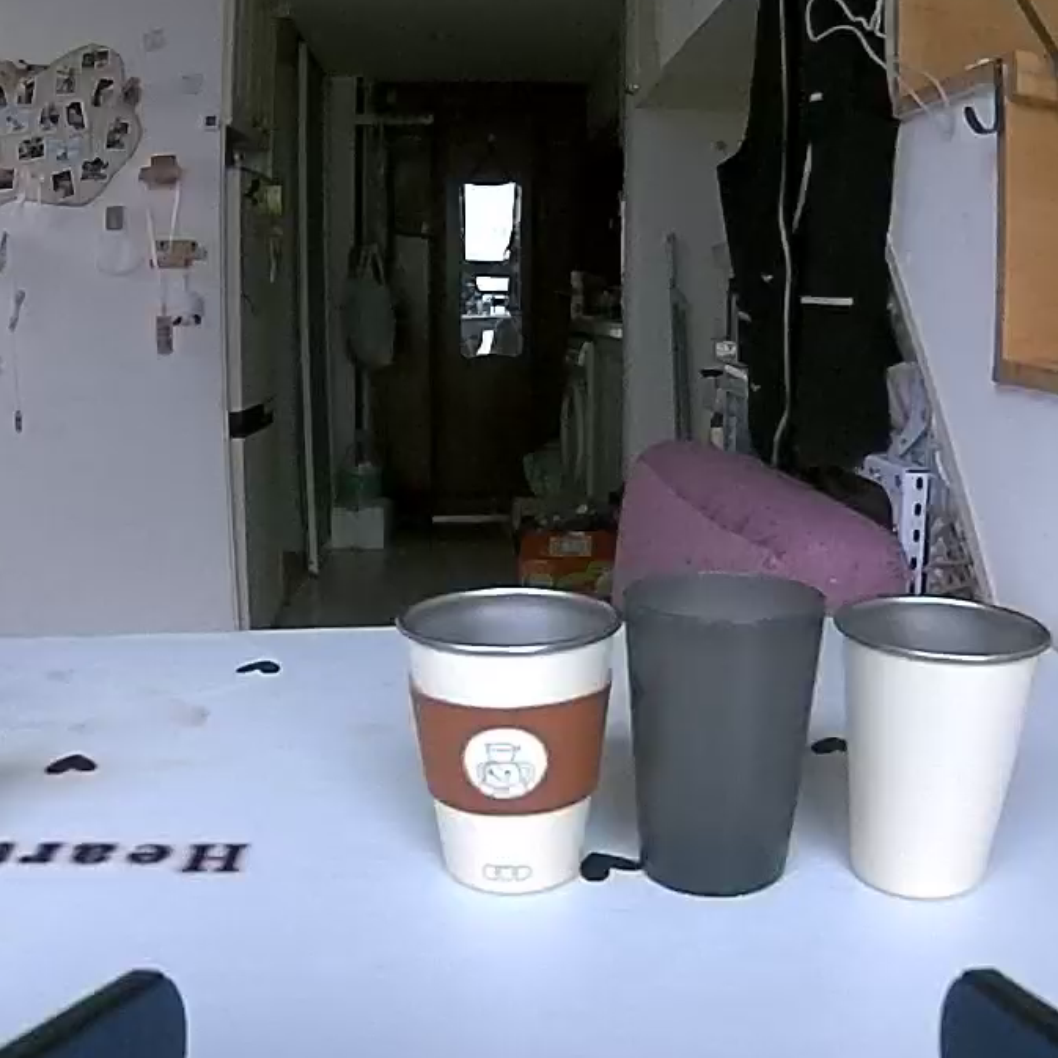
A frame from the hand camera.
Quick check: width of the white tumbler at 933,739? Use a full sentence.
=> Measured across, the white tumbler at 933,739 comes to 2.5 inches.
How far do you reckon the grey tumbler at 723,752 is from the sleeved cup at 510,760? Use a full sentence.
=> Measured in 3D, the distance from the grey tumbler at 723,752 to the sleeved cup at 510,760 is 3.0 inches.
